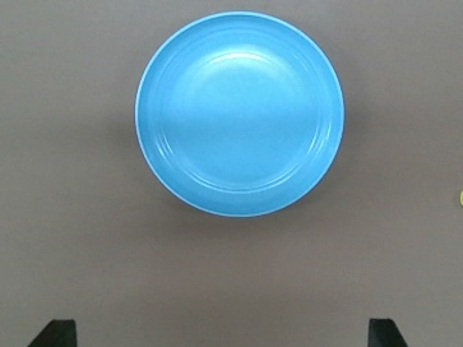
Input: Tell me the up/down offset of the blue plate located at (x=241, y=109) relative to the end effector's line of sight in the wrist image.
1: up by 0.067 m
2: down by 0.067 m
Output: 1
Input: Along the approach vector, what's the offset from the TCP to the blue plate located at (x=241, y=109)?
1: 0.216 m
2: 0.144 m
3: 0.324 m
4: 0.096 m
Output: 3
